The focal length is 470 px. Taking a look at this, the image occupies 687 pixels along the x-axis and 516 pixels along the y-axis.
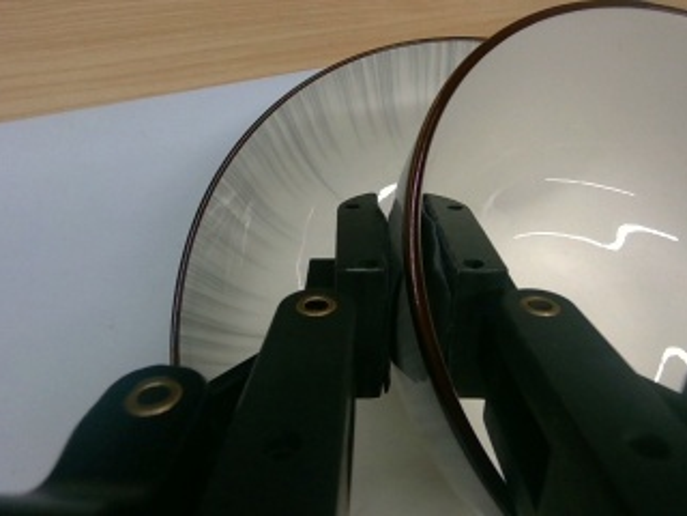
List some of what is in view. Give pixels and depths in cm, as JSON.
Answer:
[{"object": "white bowl", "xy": [597, 194], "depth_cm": 16.2}]

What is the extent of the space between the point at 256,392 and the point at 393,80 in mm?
117

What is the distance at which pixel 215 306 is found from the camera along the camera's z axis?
113 mm

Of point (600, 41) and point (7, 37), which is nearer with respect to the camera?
point (600, 41)

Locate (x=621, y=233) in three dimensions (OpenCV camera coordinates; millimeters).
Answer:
(101, -9, 163)

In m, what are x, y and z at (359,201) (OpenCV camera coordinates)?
(0.004, -0.014, 0.112)

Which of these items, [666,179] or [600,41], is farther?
[666,179]

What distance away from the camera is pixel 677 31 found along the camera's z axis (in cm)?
12.8

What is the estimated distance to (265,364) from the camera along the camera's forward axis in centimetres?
6.4

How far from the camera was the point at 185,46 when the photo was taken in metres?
0.198

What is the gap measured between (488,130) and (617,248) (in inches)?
2.73

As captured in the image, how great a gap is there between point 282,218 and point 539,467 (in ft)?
0.306

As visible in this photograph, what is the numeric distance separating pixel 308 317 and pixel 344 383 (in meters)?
0.017

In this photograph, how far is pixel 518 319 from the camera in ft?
0.234

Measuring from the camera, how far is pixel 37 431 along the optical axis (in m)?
0.118

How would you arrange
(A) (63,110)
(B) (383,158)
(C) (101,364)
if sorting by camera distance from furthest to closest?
1. (A) (63,110)
2. (B) (383,158)
3. (C) (101,364)

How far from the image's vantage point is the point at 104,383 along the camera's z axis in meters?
0.124

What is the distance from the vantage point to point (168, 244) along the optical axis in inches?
5.58
